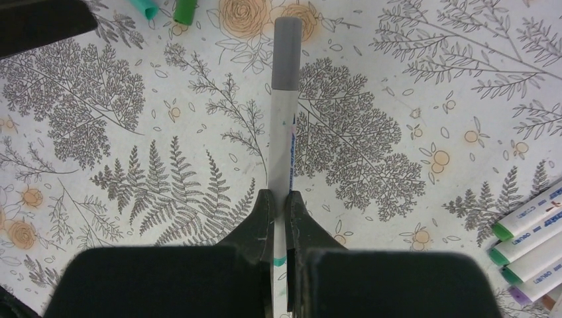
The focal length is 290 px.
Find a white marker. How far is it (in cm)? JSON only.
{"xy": [287, 36], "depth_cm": 12.1}
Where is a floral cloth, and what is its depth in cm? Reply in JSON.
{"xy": [135, 101], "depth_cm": 23.1}
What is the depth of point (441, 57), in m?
0.195
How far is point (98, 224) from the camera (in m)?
0.250
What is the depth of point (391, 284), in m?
0.032
